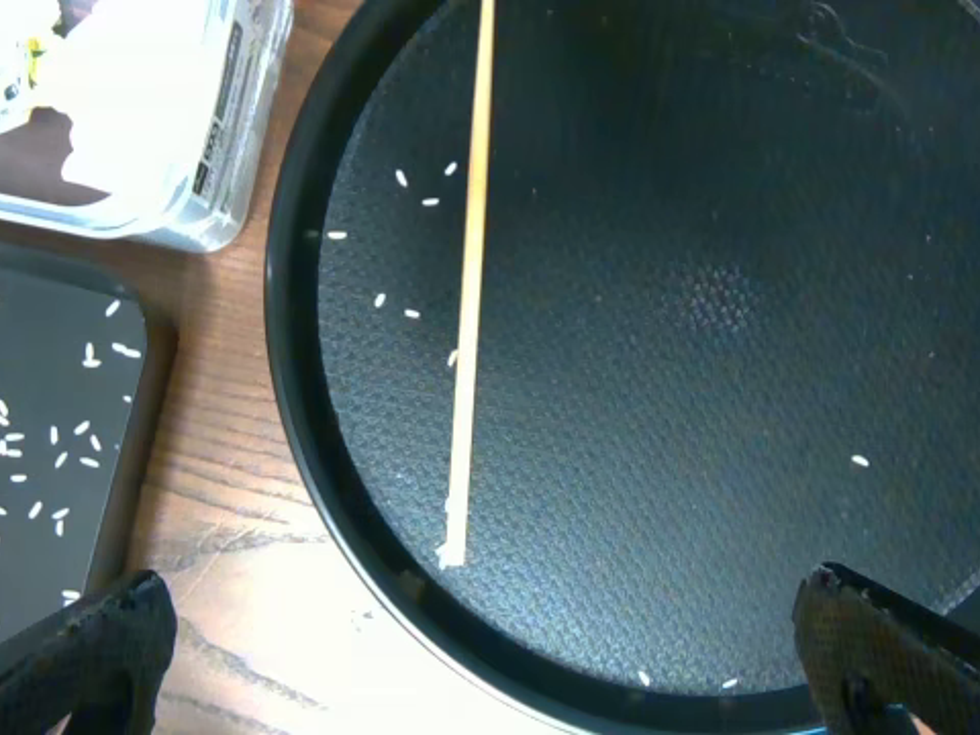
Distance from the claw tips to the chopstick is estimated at 17.6 cm.
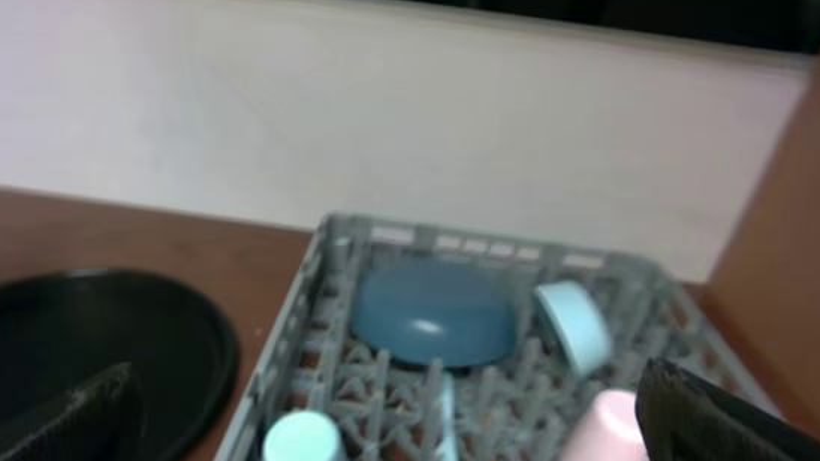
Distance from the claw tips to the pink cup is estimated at 41.1 cm.
